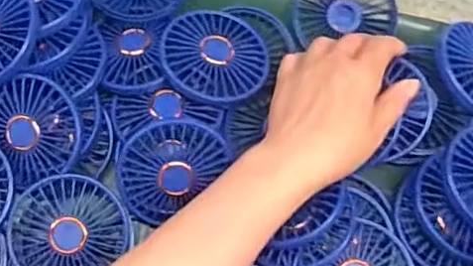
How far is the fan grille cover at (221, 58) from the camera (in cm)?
49.0
